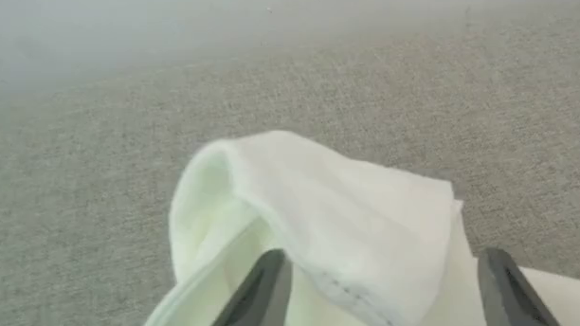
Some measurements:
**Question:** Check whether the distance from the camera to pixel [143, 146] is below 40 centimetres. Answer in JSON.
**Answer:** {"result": true}

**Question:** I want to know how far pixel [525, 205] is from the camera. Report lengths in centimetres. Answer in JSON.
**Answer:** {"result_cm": 14.6}

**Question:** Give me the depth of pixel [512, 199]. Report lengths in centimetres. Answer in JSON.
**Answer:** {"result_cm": 14.9}

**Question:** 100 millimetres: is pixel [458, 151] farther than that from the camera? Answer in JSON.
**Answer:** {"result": true}

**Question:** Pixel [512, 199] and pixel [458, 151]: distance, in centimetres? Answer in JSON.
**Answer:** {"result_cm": 2.8}

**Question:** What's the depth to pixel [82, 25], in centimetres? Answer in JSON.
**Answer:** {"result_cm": 32.2}

